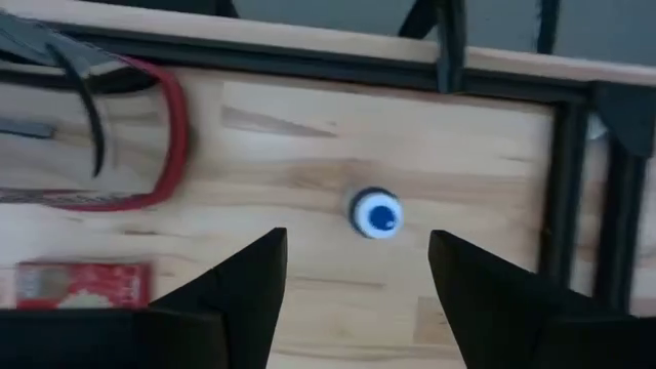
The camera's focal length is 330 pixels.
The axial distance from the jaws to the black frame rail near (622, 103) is 20 centimeters.
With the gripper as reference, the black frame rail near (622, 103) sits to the right.
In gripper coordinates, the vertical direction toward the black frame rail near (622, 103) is up.
